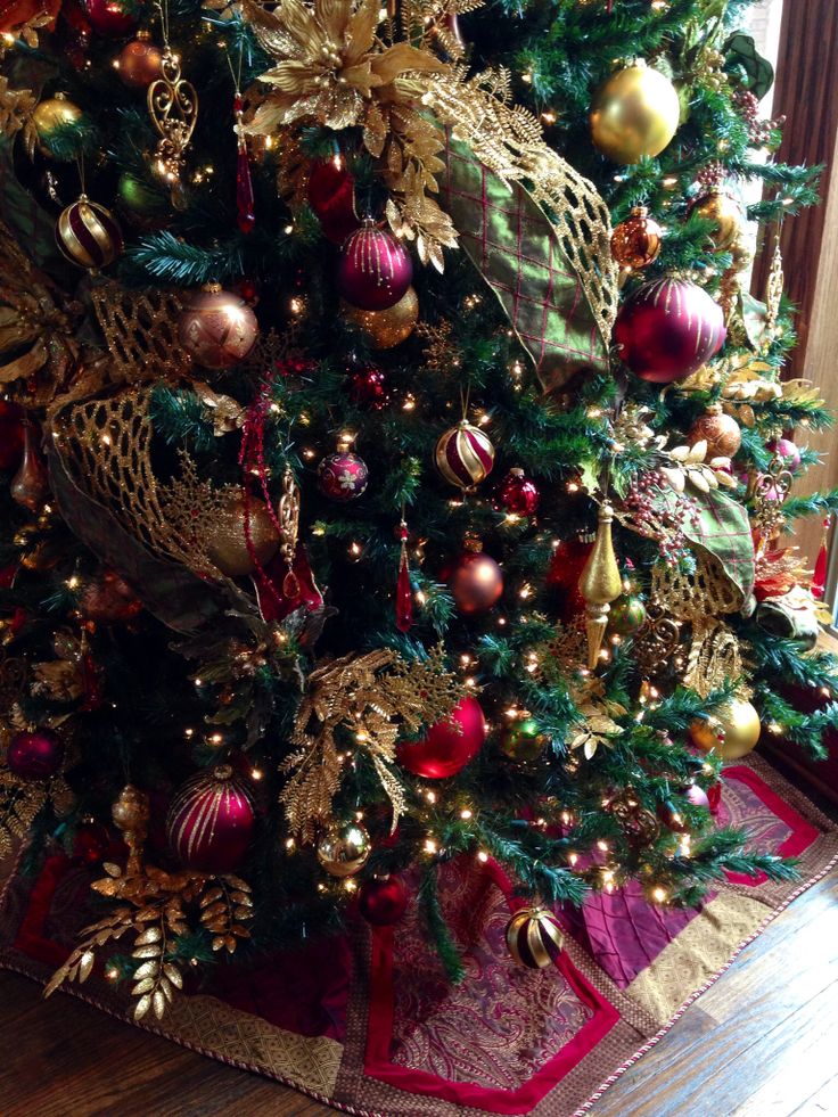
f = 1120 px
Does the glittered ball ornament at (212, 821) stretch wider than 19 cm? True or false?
false

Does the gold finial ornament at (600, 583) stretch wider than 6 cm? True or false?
false

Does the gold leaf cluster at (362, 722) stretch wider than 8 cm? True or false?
true

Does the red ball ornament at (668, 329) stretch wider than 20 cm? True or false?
false

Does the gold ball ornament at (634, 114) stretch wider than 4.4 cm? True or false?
true

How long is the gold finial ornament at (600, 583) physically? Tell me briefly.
16.2 cm, roughly.

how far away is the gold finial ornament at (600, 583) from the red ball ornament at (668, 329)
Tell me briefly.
Straight line: 24.6 cm.

